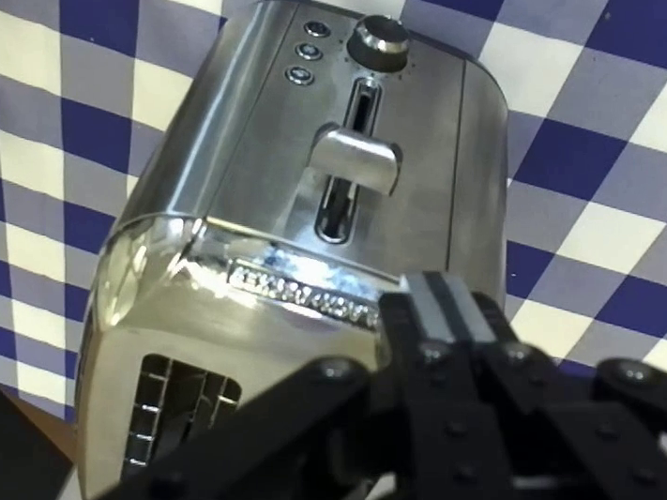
<question>How far is the spot at pixel (371, 325) from me, looking through this camera? Use millimeters.</question>
<answer>211 mm</answer>
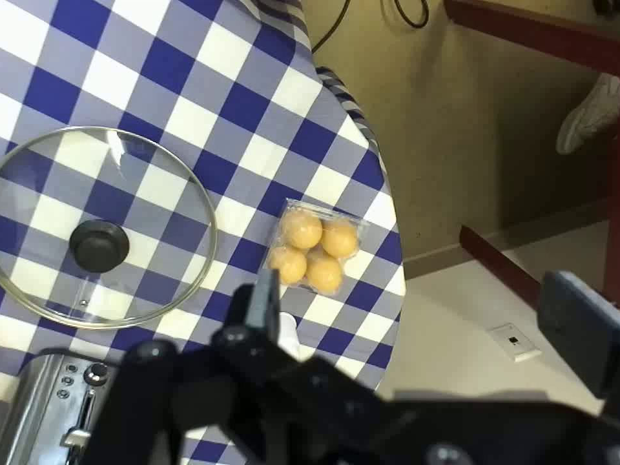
<question>How far is the toaster located at (30, 414) from me, looking through this camera? Use millimeters.</question>
<answer>503 mm</answer>
